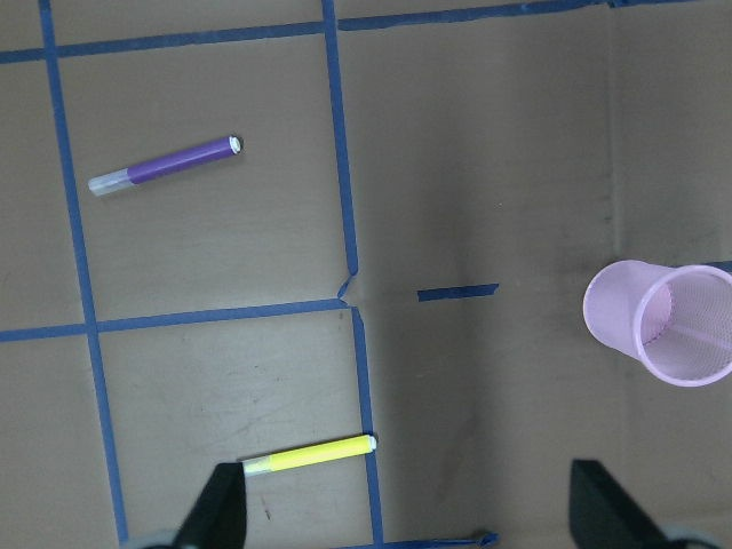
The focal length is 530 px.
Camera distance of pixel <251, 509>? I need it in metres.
Around 0.500 metres.

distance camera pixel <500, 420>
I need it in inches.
Around 19.4 inches.

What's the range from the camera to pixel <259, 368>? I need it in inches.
Around 19.1 inches.

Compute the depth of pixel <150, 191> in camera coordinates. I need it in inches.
Around 18.4 inches.

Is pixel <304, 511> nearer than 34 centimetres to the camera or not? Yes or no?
No.

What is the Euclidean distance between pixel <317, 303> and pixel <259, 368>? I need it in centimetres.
Around 8.1 centimetres.

